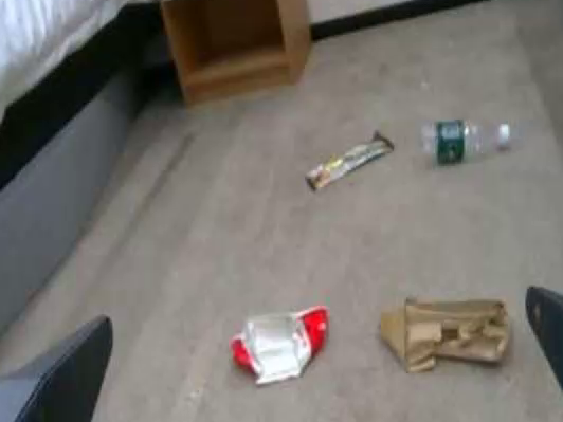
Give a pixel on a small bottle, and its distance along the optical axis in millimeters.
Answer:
(461, 141), 1068 millimeters

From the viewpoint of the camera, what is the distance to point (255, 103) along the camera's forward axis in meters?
1.660

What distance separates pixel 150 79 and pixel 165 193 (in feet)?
2.770

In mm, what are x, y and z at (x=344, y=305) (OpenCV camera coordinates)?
(104, 118, 863)

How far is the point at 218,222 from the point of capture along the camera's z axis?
117.8 cm

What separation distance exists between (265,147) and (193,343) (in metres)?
0.602

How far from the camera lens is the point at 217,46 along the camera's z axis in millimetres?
1974

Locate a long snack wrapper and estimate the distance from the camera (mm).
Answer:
(348, 161), 1207 mm

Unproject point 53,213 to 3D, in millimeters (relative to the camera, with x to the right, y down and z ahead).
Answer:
(-535, 5, 1221)

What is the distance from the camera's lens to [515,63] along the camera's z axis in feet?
4.482

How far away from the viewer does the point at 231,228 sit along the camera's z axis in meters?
1.140

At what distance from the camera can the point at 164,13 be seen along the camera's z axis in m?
1.693

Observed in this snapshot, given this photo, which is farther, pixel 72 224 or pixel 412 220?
pixel 72 224

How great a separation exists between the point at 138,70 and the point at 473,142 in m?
1.275

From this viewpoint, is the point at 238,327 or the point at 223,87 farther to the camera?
the point at 223,87

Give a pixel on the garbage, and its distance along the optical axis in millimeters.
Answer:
[316, 311], 830 millimeters

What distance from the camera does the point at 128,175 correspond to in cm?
151.9

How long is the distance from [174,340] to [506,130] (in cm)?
72.4

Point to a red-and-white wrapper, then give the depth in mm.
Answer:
(279, 346), 793 mm

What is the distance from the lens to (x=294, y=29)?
5.663 feet

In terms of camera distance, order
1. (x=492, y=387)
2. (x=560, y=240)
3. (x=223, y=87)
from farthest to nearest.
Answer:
(x=223, y=87) → (x=560, y=240) → (x=492, y=387)
